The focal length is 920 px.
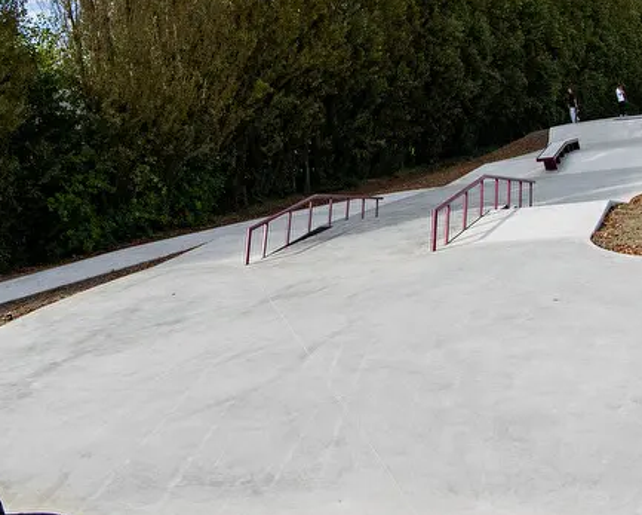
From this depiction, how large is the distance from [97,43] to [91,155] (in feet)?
6.81

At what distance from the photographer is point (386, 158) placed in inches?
883

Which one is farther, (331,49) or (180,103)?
(331,49)

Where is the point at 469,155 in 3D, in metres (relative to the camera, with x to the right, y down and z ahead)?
(3.90, -2.75, 25.30)

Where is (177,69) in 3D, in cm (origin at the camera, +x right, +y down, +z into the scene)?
(-240, -314, 1505)

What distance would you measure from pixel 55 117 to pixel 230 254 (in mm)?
4393

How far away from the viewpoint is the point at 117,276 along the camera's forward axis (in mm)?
11726

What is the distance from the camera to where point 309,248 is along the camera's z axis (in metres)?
12.1

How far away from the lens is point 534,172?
18715 millimetres

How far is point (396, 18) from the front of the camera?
21.1 m

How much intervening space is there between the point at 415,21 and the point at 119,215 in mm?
10315

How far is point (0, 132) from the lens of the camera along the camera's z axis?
12.5 metres

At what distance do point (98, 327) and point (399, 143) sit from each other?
15.1m

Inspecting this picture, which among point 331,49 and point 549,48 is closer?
point 331,49

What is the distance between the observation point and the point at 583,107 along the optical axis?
1253 inches

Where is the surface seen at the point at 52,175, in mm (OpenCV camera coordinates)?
(-4188, -1281, 13899)

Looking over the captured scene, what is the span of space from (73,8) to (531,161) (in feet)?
34.2

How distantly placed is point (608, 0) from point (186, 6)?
931 inches

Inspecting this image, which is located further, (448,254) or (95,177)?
(95,177)

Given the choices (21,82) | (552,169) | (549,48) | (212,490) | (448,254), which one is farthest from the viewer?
(549,48)

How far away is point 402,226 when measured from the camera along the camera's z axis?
1307 centimetres

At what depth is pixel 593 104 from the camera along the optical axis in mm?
32549

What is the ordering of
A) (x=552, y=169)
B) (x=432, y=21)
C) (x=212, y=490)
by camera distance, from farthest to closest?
(x=432, y=21), (x=552, y=169), (x=212, y=490)
